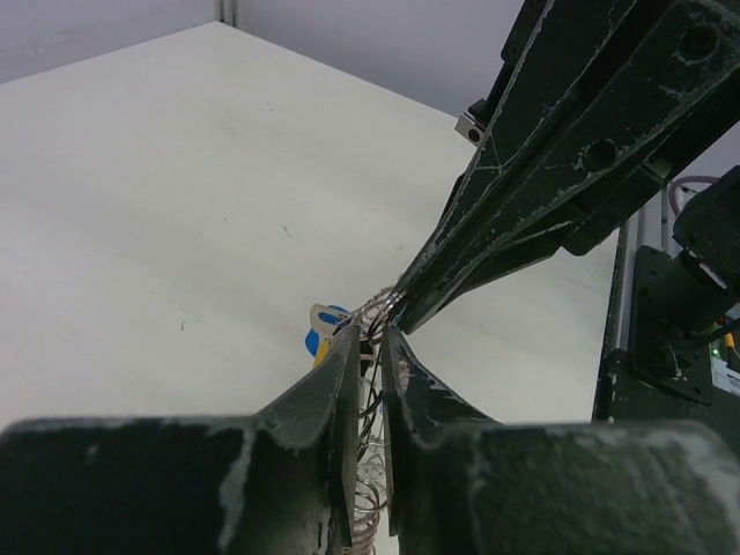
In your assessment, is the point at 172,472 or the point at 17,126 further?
the point at 17,126

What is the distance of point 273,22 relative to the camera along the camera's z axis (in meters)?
0.77

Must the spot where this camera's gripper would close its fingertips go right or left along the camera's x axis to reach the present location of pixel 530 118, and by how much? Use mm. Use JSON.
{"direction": "right", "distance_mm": 47}

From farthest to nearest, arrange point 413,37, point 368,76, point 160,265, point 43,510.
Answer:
1. point 368,76
2. point 413,37
3. point 160,265
4. point 43,510

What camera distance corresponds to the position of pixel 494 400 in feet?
1.13

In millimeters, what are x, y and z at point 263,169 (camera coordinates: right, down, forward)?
(-124, -116, 490)

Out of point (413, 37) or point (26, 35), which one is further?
point (413, 37)

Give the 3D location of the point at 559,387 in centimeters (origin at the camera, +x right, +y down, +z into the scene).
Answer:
(14.8, 9.0, 36.5)

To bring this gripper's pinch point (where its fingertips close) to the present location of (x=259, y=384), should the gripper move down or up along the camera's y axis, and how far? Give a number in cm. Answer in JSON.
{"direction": "down", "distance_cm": 5.7}

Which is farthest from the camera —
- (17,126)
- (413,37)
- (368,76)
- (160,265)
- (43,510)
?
(368,76)

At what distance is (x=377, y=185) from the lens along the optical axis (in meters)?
0.51

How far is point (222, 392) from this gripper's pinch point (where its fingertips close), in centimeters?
19.8

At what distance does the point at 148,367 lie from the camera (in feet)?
1.01

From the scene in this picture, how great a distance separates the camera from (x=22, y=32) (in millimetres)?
529

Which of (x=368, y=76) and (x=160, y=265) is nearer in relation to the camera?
(x=160, y=265)

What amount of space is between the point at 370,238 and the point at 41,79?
44.6 cm

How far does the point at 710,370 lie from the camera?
0.40 metres

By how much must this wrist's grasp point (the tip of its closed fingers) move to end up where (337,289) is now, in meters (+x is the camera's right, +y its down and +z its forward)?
(-0.032, -0.008, 0.242)

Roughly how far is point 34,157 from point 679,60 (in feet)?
1.72

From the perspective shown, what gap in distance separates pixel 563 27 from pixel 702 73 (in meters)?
0.04

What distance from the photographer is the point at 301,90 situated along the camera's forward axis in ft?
2.09

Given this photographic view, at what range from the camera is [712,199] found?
354 mm

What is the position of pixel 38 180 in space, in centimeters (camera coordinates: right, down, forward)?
(-31.3, -8.9, 41.3)

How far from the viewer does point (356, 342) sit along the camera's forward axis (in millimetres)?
133

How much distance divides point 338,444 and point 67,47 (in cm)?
70.5

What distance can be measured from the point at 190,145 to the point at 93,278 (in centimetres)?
20.8

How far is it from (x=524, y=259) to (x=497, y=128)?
0.06 meters
